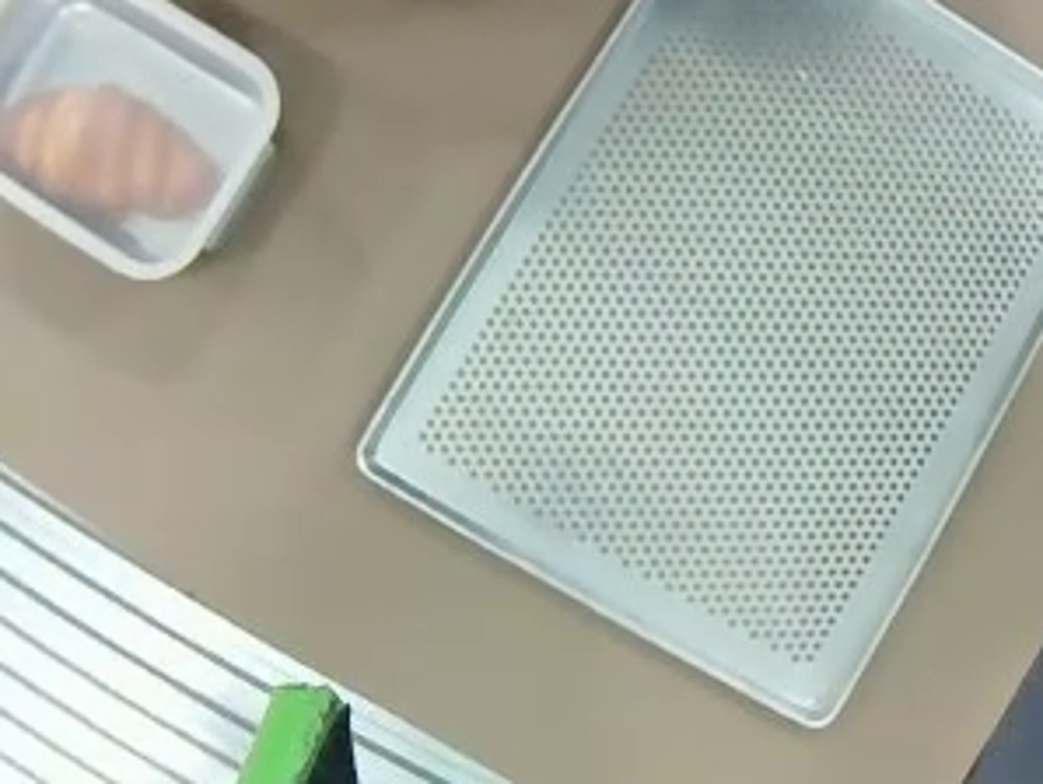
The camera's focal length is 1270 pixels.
The width of the perforated metal tray at 712,379 is 306mm.
